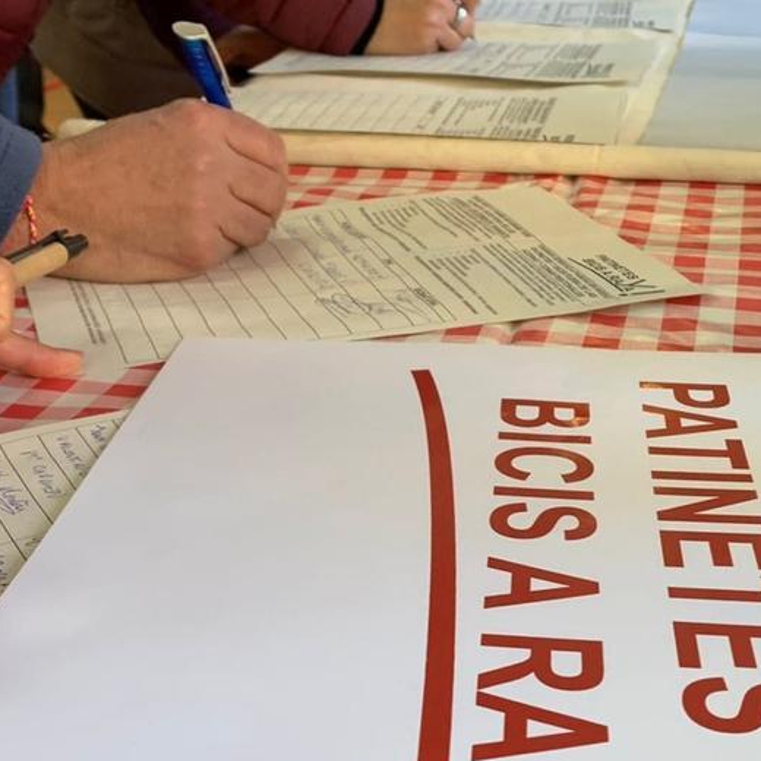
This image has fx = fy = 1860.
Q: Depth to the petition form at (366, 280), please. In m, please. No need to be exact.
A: approximately 0.76 meters
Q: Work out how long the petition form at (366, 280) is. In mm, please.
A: approximately 266 millimeters
